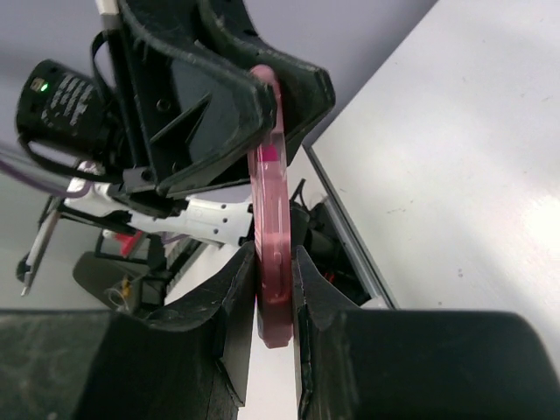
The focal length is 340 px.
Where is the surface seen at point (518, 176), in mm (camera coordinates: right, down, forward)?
(247, -33, 364)

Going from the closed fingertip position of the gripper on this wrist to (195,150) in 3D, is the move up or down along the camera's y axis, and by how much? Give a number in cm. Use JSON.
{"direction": "up", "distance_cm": 4.3}

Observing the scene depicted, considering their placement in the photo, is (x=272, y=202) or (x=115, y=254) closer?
(x=272, y=202)

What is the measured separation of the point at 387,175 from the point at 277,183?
0.42 meters

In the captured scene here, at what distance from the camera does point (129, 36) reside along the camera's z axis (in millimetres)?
155

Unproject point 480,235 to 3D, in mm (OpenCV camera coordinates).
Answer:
(211, 31, 371)

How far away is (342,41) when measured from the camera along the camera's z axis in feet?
2.02

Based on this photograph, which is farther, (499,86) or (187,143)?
(499,86)

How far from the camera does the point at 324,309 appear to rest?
0.08 m

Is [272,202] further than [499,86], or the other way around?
[499,86]

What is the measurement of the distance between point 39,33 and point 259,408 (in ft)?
2.14

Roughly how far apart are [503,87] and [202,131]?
0.42m

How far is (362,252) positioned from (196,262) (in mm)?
518

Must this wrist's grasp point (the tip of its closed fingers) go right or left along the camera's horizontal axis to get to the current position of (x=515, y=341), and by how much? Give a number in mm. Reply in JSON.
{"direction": "right", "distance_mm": 28}

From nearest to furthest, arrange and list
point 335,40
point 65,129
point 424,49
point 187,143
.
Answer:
point 187,143 → point 65,129 → point 424,49 → point 335,40

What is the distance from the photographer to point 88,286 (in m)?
2.42

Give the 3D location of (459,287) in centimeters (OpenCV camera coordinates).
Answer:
(18.6, 8.7, 36.9)

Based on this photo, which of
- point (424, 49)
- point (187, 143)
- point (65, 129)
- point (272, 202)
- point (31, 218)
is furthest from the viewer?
point (31, 218)

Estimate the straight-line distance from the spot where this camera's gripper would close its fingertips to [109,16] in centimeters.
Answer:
13.5

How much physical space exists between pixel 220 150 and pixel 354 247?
404 millimetres

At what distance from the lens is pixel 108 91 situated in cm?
21.9

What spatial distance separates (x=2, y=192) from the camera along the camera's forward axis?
1.95 m

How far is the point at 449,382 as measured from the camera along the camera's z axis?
0.03 m

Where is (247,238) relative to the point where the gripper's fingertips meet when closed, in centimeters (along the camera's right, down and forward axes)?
(-4.6, 2.0, 28.8)

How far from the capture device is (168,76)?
0.15 metres

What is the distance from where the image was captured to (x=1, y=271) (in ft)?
6.96
